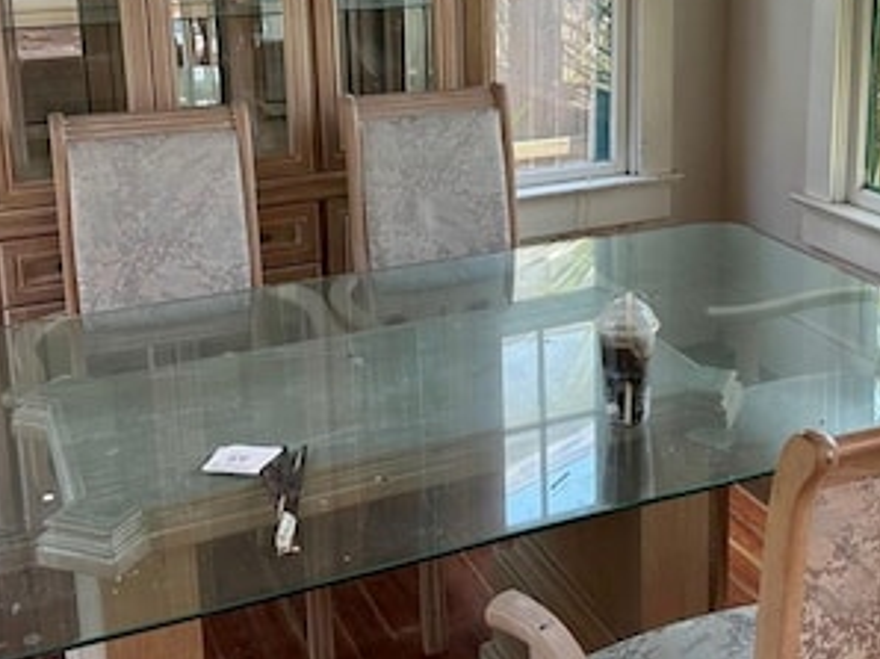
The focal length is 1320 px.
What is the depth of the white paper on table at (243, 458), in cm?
179.8
